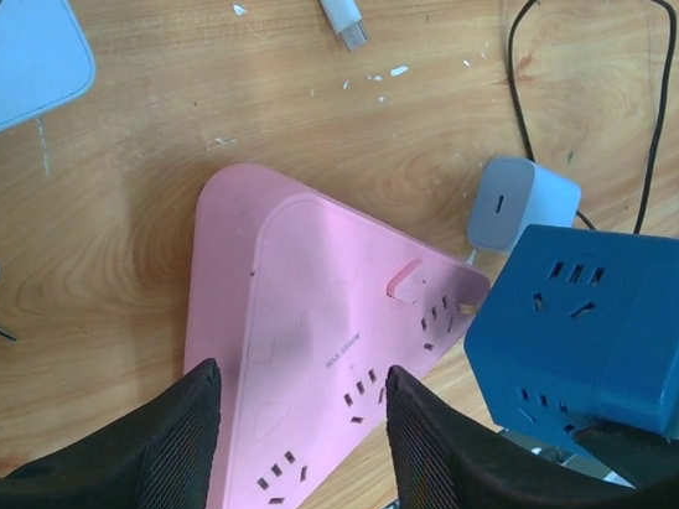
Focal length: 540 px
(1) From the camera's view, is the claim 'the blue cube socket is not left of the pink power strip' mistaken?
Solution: No
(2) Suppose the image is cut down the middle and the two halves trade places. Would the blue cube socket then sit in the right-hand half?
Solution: No
